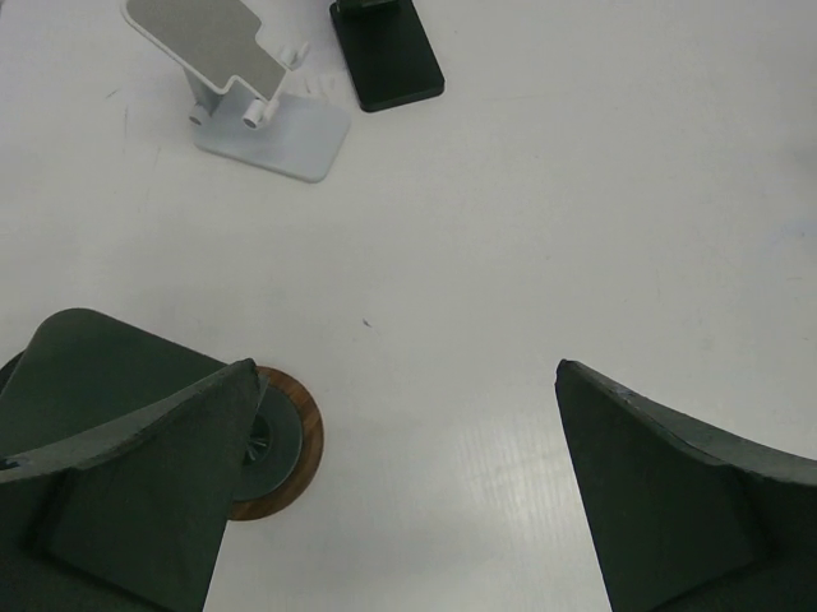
Input: from the fingertips, is the grey stand located at [236, 65] under 400 mm away
Yes or no?
Output: yes
